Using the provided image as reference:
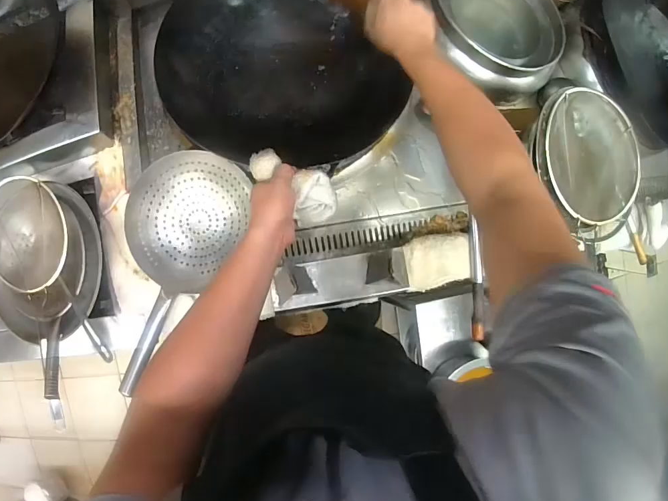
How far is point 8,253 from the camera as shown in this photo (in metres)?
0.679

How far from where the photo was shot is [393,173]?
0.831 m

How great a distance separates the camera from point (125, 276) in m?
0.713

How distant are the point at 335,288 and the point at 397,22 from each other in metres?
0.459

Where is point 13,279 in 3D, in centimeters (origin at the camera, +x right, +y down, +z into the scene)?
(-67.2, 6.0, 67.6)

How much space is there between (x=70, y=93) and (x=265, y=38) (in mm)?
404

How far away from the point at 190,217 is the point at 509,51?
82.0 centimetres

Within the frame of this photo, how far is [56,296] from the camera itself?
26.53 inches

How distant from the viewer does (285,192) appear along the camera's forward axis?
0.524 metres

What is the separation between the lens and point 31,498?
3.646 ft

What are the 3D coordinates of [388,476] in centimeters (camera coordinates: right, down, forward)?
(3.8, 13.6, 22.2)

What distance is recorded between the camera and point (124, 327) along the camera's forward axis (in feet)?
2.510

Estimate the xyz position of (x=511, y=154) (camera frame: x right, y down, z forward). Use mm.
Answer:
(188, -99, 393)

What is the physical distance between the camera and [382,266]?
2.439 feet

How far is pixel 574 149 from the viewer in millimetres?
642
